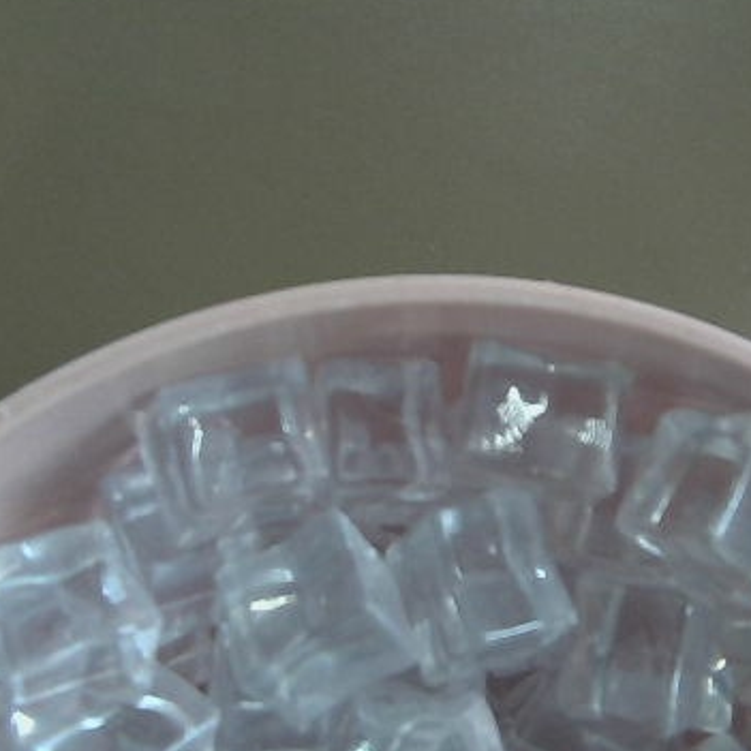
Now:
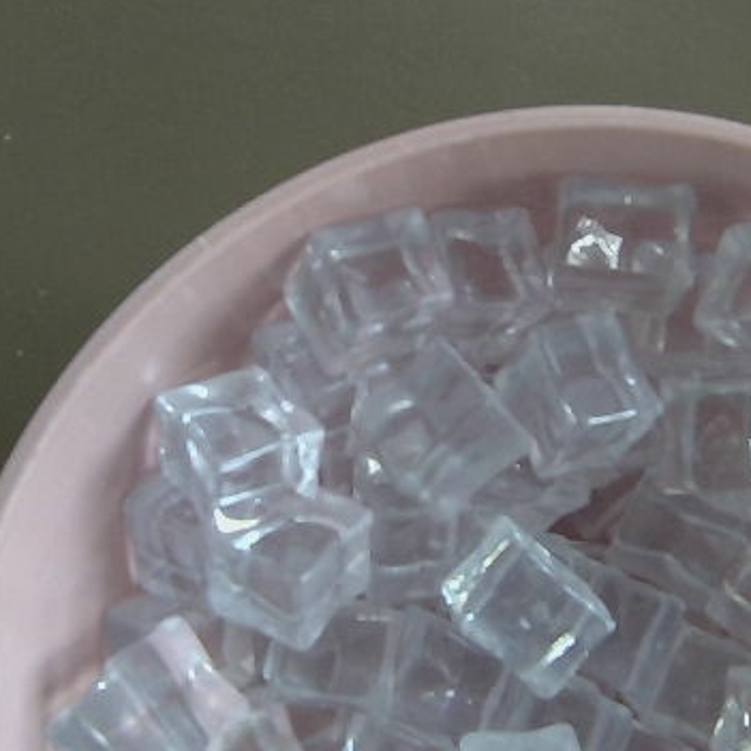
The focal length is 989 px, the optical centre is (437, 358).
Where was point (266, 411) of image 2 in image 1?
[102, 580]
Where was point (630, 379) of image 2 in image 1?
[541, 572]
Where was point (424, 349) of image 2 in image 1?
[300, 520]
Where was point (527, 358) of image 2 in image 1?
[424, 536]
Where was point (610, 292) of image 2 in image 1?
[525, 471]
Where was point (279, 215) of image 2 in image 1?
[107, 378]
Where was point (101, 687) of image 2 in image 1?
out of view
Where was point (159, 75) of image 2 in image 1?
[63, 135]
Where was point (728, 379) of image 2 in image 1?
[654, 587]
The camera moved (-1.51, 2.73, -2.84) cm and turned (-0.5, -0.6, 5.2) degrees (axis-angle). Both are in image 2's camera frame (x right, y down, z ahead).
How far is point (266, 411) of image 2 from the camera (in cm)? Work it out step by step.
In image 1: (102, 580)
Lens distortion: small
Corrected for the turn = (102, 580) rotated by (0.5, 0.6, -5.2) degrees = (135, 599)
Parallax in y = 599 − 411 = 188 px
Pixels from centre = 599 − 358 = 241 px
Depth = (focal length × move down − pixels from centre × move ahead) ÷ parallax = (989 × 2.73 − 241 × (-2.84)) ÷ 188 = (2699.97 − (-684.44)) ÷ 188 = 3384.41 ÷ 188 = 18.0 cm
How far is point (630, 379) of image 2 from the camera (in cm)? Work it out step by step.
In image 1: (541, 572)
Lens distortion: small
Corrected for the turn = (541, 572) rotated by (0.5, 0.6, -5.2) degrees = (570, 552)
Parallax in y = 552 − 379 = 173 px
Pixels from centre = 552 − 358 = 194 px
Depth = (focal length × move down − pixels from centre × move ahead) ÷ parallax = (989 × 2.73 − 194 × (-2.84)) ÷ 173 = (2699.97 − (-550.96)) ÷ 173 = 3250.93 ÷ 173 = 18.8 cm
